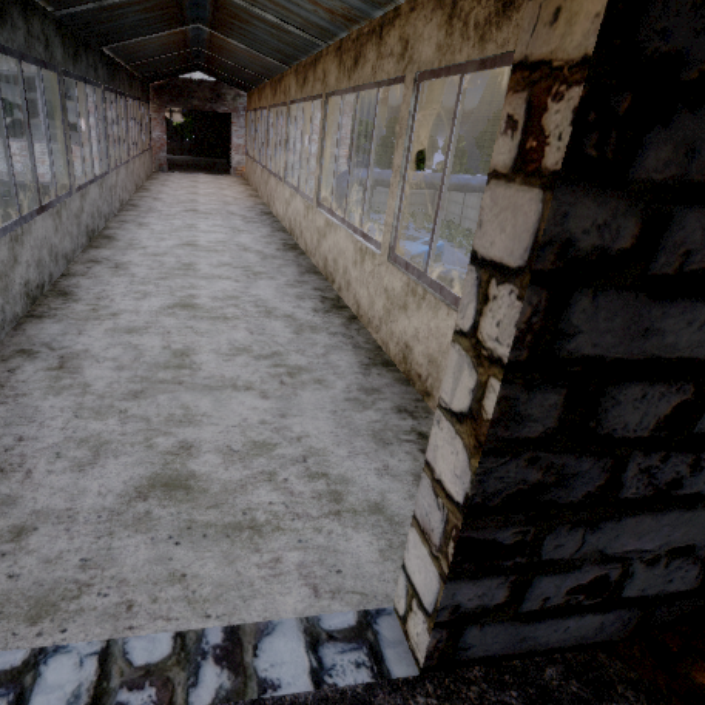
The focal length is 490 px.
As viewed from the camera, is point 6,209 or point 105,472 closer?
point 105,472

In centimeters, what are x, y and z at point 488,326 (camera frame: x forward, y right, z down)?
(146, 38, -7)

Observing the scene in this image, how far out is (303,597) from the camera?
2139 mm

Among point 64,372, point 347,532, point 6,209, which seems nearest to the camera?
point 347,532

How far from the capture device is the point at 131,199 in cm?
1158

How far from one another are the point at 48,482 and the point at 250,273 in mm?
4573

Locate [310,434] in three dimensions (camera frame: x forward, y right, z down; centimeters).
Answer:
(332, -30, 56)

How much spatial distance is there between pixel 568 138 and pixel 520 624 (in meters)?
1.69

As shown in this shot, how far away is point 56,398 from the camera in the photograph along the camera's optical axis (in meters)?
3.29

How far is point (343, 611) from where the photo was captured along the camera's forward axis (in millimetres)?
2109

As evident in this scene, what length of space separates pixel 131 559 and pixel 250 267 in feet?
17.5

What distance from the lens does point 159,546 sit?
2.26 metres

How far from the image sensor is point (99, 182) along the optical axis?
27.0 ft

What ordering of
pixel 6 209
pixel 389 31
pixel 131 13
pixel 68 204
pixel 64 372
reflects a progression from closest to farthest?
pixel 64 372 < pixel 389 31 < pixel 68 204 < pixel 131 13 < pixel 6 209

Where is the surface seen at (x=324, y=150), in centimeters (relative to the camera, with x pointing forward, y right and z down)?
(713, -43, -289)

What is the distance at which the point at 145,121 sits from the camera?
56.8 ft

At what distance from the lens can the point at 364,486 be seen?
2895mm

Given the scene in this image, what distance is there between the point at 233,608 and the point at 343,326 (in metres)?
3.54

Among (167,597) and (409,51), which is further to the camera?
(409,51)

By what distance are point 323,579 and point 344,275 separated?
4.28 m

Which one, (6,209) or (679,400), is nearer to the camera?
(679,400)

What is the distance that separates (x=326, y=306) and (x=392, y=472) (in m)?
3.10

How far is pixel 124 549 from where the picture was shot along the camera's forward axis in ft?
7.26
